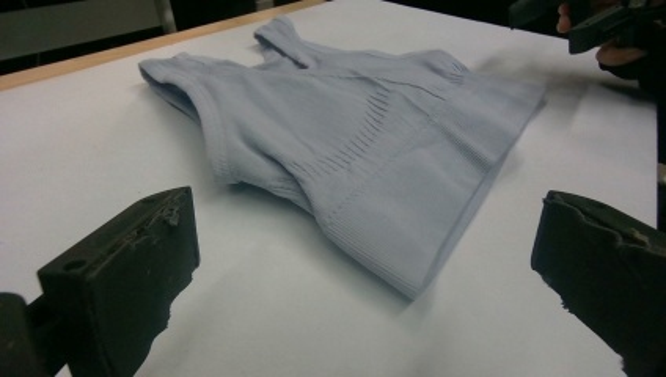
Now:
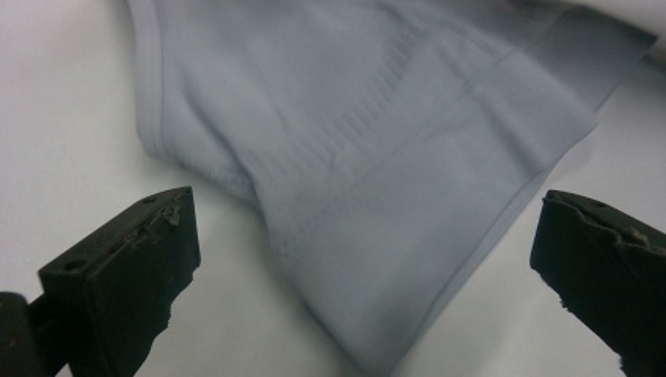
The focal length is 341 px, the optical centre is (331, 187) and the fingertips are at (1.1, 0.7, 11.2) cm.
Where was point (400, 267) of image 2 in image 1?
[409, 229]
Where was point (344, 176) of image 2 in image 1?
[360, 175]
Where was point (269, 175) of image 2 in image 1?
[309, 175]
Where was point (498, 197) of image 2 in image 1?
[466, 186]
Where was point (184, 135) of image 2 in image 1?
[244, 160]
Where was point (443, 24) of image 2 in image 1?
[404, 84]
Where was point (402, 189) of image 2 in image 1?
[398, 183]
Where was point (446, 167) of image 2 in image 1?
[425, 170]
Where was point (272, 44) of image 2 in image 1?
[291, 105]
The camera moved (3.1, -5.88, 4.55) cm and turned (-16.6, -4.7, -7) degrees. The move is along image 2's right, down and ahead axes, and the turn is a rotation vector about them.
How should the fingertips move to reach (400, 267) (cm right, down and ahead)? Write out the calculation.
In image 1: (409, 229)
Lens distortion: small
Corrected for the turn = (409, 229) rotated by (16.6, 4.7, 7) degrees = (440, 141)
Shift in y = 141 − 267 = -126 px
Pixels from centre = 141 − 187 = -46 px
Depth = (focal length × move down − pixels from centre × move ahead) / shift = (341 × (-5.88) − (-46) × 4.55) / (-126) = (-2005.08 − (-209.3)) / (-126) = -1795.78 / (-126) = 14.3 cm
Right of the camera = (x − centre x) × depth / focal length = (400 − 331) × 14.3 / 341 = 2.9 cm
Down from the camera = (y − centre y) × depth / focal length = (267 − 187) × 14.3 / 341 = 3.4 cm
Offset = (right, down, depth) − fingertips = (2.9, 3.4, 14.3) − (1.1, 0.7, 11.2) = (1.8, 2.7, 3.1) cm
Would the fingertips close on that exact spot? no
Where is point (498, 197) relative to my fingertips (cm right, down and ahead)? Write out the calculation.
In image 1: (466, 186)
Lens distortion: small
Corrected for the turn = (466, 186) rotated by (16.6, 4.7, 7) degrees = (511, 102)
Shift in y = 102 − 197 = -95 px
Pixels from centre = 102 − 187 = -85 px
Depth = (focal length × move down − pixels from centre × move ahead) / shift = (341 × (-5.88) − (-85) × 4.55) / (-95) = (-2005.08 − (-386.75)) / (-95) = -1618.33 / (-95) = 17.0 cm
Right of the camera = (x − centre x) × depth / focal length = (498 − 331) × 17.0 / 341 = 8.3 cm
Down from the camera = (y − centre y) × depth / focal length = (197 − 187) × 17.0 / 341 = 0.5 cm
Offset = (right, down, depth) − fingertips = (8.3, 0.5, 17.0) − (1.1, 0.7, 11.2) = (7.2, -0.2, 5.8) cm
Would the fingertips close on that exact spot? no
